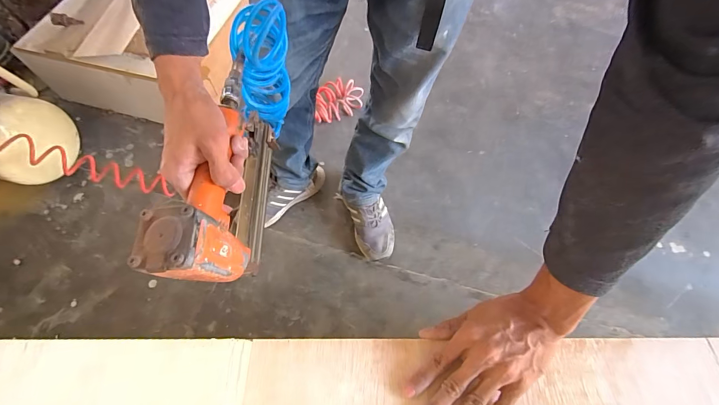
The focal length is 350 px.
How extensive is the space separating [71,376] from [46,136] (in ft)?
2.62

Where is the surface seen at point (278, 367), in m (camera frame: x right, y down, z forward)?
(-0.088, 0.179, 0.376)

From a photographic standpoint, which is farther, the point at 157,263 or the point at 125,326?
the point at 125,326

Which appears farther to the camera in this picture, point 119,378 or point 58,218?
point 58,218

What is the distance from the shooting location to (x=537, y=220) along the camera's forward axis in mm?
1028

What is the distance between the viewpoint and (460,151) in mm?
1114

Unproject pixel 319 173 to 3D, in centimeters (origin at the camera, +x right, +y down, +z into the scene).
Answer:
(-11.8, -8.5, 102.1)

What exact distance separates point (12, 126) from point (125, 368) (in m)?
0.82

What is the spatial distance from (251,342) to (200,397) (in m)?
0.07

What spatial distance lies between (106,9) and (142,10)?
0.96 m

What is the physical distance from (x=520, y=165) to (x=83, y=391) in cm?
114.7

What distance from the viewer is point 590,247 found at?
29.5 cm

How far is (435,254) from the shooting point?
95.7 cm

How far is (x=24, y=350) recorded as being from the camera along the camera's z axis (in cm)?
38.7

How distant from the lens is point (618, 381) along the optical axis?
35.6 centimetres

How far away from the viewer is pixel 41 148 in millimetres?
880

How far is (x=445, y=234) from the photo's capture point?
97.6 cm

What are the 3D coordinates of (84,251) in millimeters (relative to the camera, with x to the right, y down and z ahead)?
(-755, 135, 950)

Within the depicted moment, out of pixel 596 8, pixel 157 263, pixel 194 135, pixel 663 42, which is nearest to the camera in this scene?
pixel 663 42

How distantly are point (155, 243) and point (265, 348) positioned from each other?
6.72 inches

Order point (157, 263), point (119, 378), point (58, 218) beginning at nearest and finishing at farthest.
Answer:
point (157, 263) → point (119, 378) → point (58, 218)

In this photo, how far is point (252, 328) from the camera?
86.2 centimetres
